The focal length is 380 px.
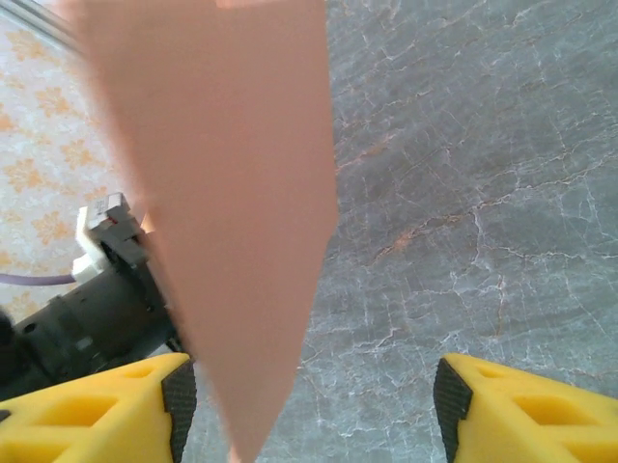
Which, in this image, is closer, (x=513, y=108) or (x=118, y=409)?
(x=118, y=409)

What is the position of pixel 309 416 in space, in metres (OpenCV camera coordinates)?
(-0.003, 0.160, 0.321)

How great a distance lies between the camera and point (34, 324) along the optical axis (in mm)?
190

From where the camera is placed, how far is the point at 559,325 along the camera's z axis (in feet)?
0.75

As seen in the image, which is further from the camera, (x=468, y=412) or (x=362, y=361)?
(x=362, y=361)

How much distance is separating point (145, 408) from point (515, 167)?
28.3 cm

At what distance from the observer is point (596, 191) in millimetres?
238

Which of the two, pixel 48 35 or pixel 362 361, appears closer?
pixel 362 361

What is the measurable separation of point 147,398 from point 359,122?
0.35m

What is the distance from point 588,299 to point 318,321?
0.20m

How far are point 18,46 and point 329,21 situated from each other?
1.753 feet

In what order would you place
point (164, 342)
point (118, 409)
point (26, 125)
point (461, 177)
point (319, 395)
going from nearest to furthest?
point (118, 409) → point (164, 342) → point (461, 177) → point (319, 395) → point (26, 125)

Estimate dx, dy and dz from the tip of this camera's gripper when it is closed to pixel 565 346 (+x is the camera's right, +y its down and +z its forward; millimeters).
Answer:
(151, 36, 130)

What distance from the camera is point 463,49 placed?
33.3cm

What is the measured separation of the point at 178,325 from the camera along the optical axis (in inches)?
8.67

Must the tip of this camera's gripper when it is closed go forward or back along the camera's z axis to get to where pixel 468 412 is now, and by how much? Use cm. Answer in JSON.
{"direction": "back", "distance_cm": 1.8}

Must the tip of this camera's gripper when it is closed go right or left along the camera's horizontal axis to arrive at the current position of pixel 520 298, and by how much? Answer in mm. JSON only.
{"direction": "right", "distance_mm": 136}

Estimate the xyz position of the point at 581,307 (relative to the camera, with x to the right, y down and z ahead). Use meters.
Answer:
(0.161, 0.047, 0.224)

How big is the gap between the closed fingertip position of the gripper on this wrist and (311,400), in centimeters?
25.7

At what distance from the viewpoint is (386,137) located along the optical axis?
0.36 meters

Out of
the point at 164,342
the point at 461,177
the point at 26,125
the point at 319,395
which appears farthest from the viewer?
the point at 26,125

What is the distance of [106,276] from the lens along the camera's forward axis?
0.692 feet

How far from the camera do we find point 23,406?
6.5 cm

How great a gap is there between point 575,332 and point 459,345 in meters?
0.07

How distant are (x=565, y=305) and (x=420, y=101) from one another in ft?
0.68

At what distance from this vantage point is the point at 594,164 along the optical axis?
0.795 ft

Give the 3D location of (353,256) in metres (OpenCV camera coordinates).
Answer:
(0.037, 0.025, 0.341)
